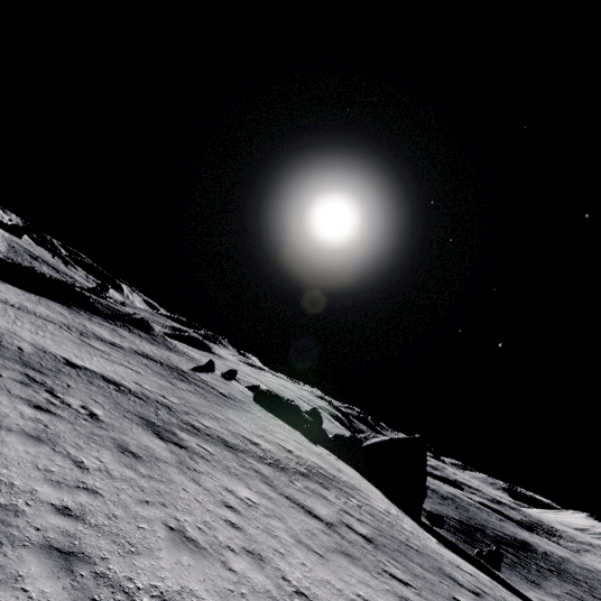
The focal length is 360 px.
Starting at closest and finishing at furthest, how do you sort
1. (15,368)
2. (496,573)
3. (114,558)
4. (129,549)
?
1. (114,558)
2. (129,549)
3. (15,368)
4. (496,573)

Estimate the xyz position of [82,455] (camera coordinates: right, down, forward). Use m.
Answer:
(-5.38, 3.88, 8.76)

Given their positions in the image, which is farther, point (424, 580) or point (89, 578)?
point (424, 580)

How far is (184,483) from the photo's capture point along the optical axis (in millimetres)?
10007

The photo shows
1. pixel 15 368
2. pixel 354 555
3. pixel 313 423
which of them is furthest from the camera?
pixel 313 423

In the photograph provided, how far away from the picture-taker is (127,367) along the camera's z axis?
23123 millimetres

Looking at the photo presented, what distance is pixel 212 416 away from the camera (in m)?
20.8

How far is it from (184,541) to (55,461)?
3.42 meters

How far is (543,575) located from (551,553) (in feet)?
55.4

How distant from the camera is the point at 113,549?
599 centimetres

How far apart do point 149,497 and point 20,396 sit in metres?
5.38

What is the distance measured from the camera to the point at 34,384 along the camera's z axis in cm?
1203

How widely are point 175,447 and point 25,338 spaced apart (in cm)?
1065

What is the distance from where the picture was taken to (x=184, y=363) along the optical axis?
37.4 metres

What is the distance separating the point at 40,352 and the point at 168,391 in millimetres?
7326

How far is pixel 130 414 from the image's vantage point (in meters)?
13.9

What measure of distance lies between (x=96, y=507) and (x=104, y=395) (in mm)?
8722

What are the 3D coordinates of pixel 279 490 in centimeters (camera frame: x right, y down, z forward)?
(-80, 748, 1355)

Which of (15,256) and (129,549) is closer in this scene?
(129,549)

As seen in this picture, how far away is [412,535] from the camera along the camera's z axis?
16.7 meters

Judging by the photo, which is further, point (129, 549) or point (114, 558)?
point (129, 549)

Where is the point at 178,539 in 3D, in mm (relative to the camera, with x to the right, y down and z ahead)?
(-2521, 5002, 7186)

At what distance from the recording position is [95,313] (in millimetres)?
41197
